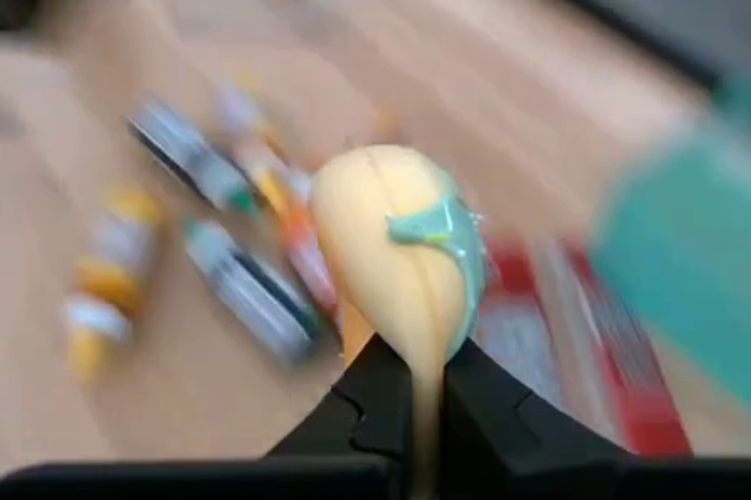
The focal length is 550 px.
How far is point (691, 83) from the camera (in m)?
0.473
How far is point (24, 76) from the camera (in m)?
0.451
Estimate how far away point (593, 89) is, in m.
0.467
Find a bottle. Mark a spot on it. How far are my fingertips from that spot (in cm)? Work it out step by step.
Where the fingertips would meet: pixel (421, 345), depth: about 10.9 cm
Bottle: pixel (105, 306), depth: about 30.4 cm
Forward = object depth - fingertip depth = 30.4 - 10.9 = 19.5 cm
Right of the fingertips: about -15.8 cm
Down from the fingertips: about 1.1 cm
Distance = sqrt(forward^2 + right^2 + down^2) = sqrt(19.5^2 + (-15.8)^2 + 1.1^2) = 25.1 cm
